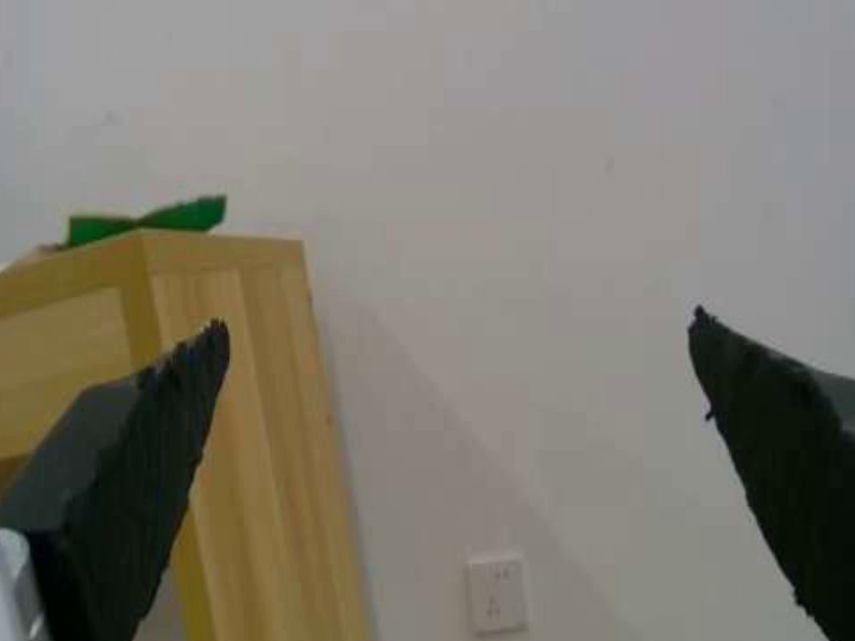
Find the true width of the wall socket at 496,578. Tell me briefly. The real-world width of the wall socket at 496,578 is close to 85 mm.
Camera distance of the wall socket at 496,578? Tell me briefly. The z-distance from the camera to the wall socket at 496,578 is 867 mm.
